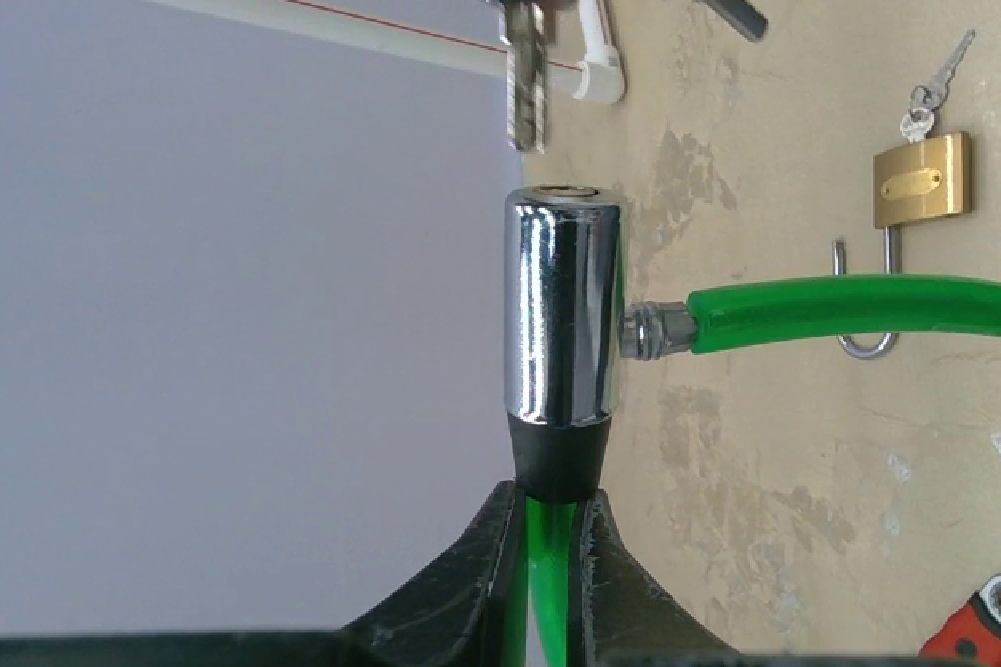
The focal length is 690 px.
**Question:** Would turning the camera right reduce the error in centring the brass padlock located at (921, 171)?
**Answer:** Yes.

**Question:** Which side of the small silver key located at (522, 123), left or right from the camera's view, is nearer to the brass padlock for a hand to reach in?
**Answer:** Right.

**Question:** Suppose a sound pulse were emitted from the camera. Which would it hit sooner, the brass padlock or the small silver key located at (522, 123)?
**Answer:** The small silver key.

